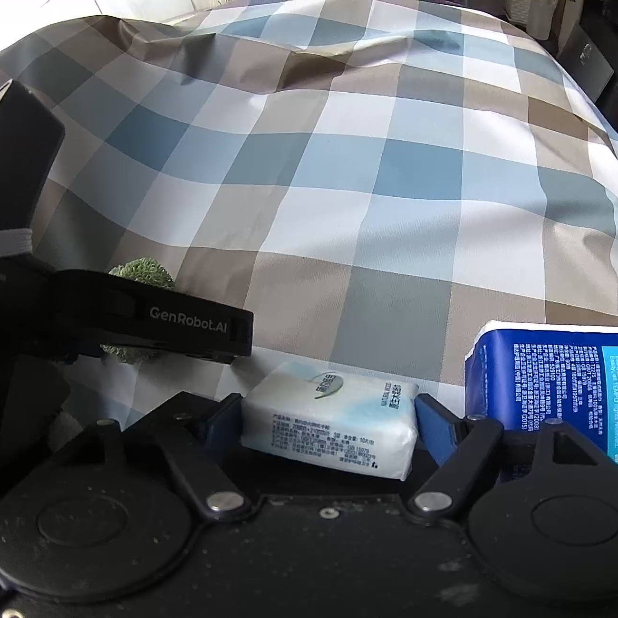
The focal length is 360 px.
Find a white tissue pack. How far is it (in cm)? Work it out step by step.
Location: (331, 419)
Edge pixels: (242, 403), (417, 433)
Apparent size = √((417 - 242)² + (433 - 403)²) = 178 px
Actual size ≈ 6.4 cm
Distance = focal length × actual size / apparent size = 360 × 6.4 / 178 = 12.9 cm
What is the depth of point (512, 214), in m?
0.22
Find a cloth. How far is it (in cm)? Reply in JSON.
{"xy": [379, 177], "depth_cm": 25.1}
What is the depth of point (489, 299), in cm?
20.5
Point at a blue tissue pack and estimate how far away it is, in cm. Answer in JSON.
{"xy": [526, 374], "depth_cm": 12.9}
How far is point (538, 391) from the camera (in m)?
0.12
